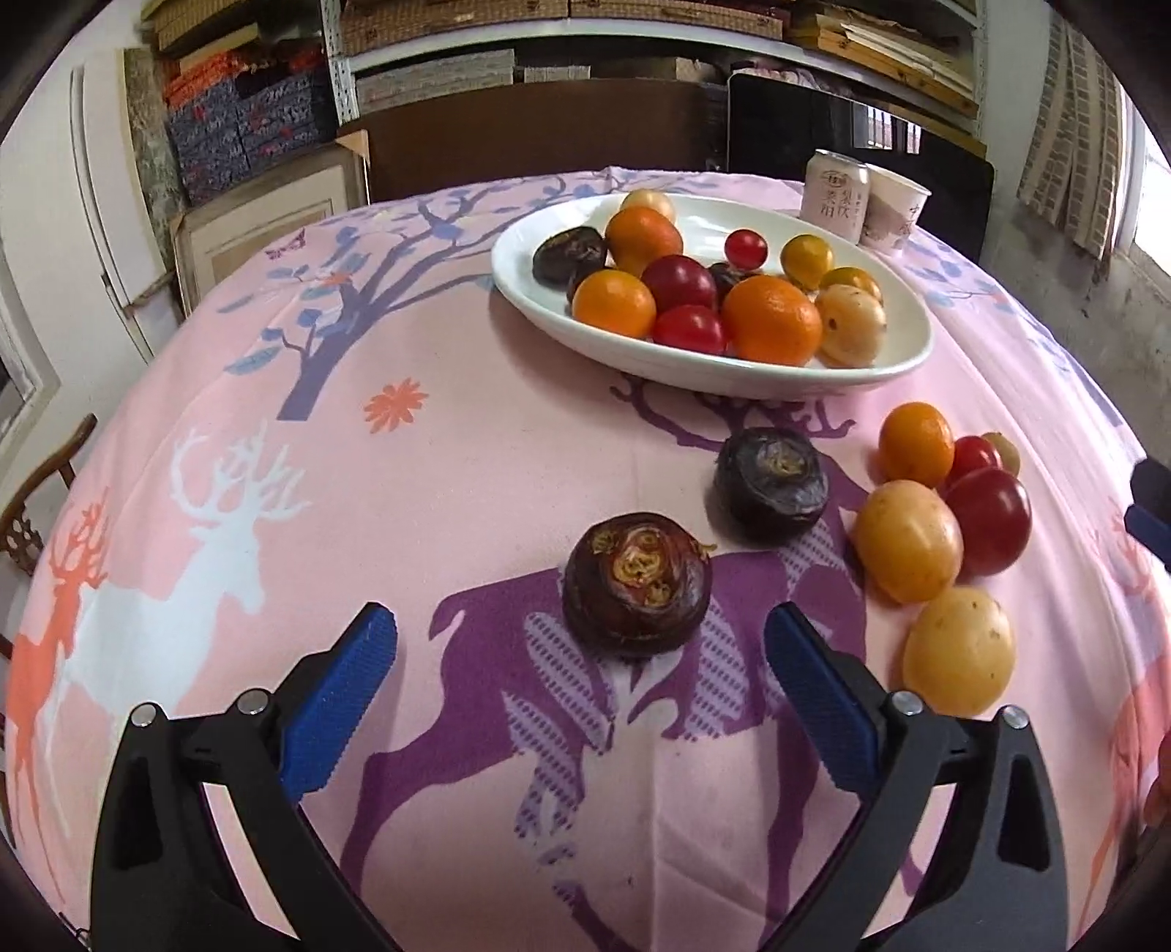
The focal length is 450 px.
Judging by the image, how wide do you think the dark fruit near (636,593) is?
about 4 cm
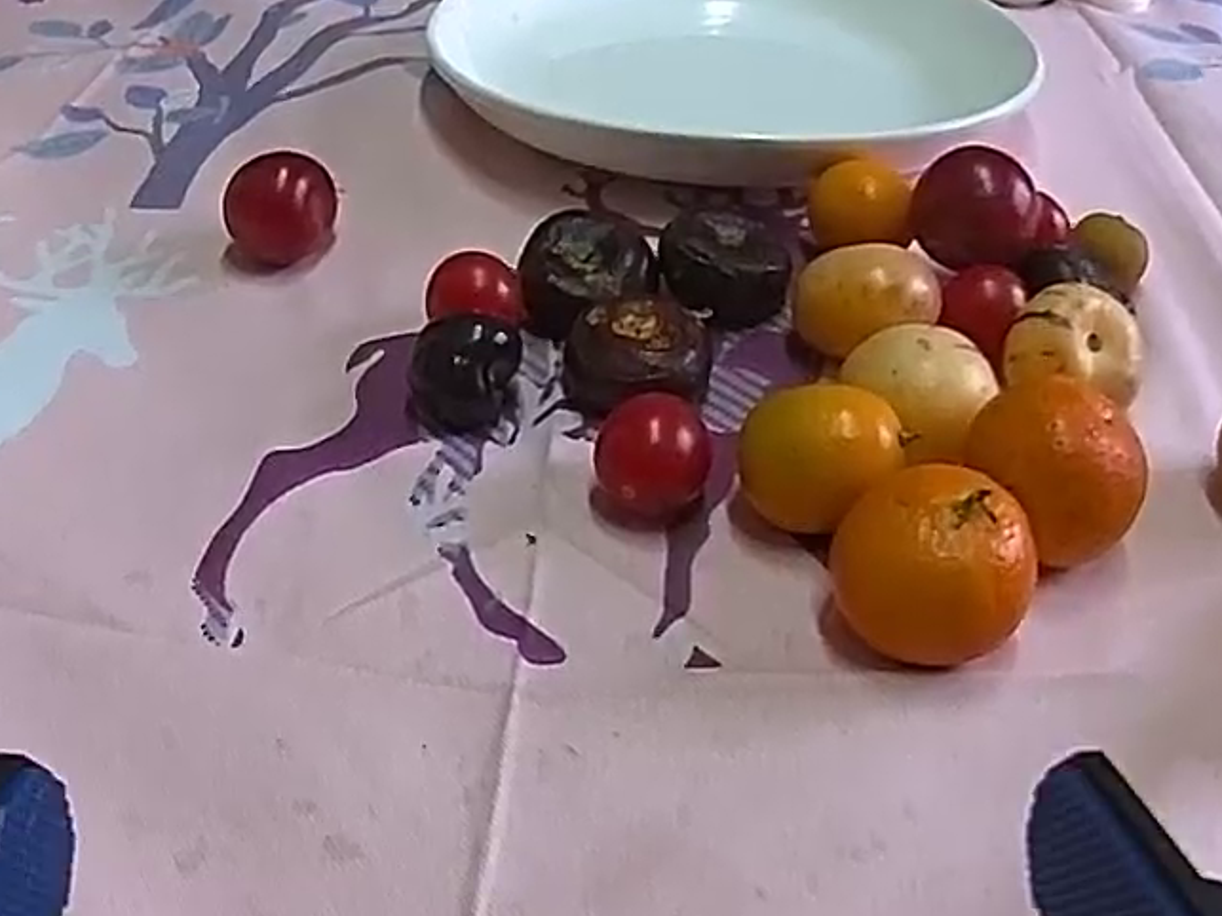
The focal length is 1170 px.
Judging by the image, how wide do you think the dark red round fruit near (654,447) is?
about 3 cm
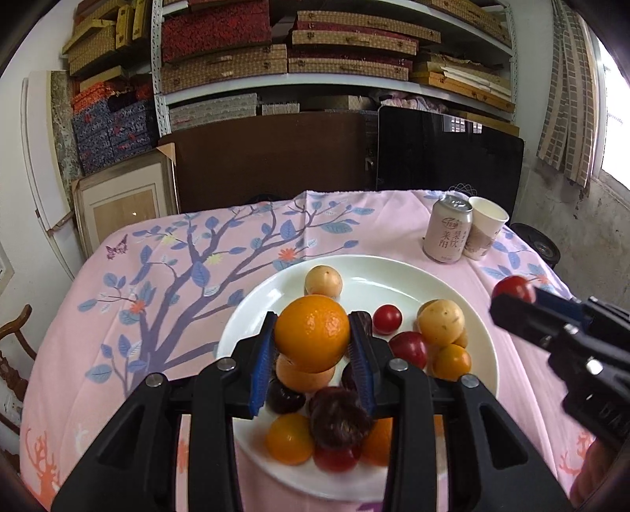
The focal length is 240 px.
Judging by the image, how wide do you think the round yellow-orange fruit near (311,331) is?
about 3 cm
